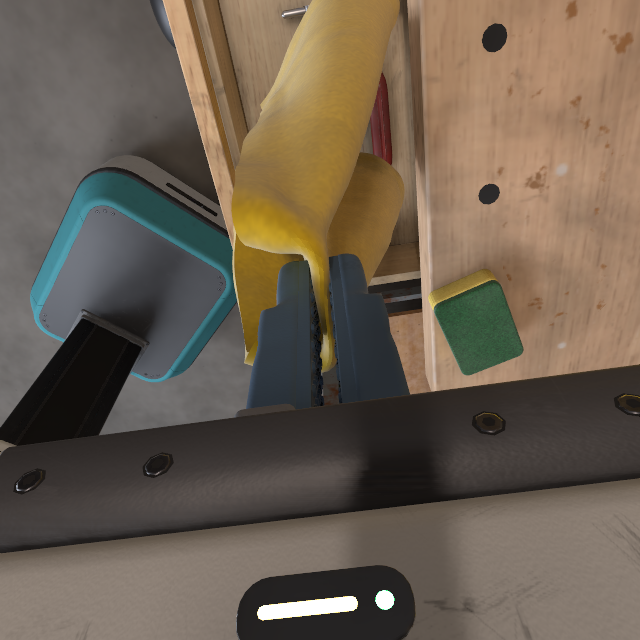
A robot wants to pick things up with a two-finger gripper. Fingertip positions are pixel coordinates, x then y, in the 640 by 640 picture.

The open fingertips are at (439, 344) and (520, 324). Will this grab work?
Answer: Yes

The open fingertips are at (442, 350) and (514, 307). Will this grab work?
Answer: Yes

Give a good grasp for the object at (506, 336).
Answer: [[432, 335], [515, 301]]

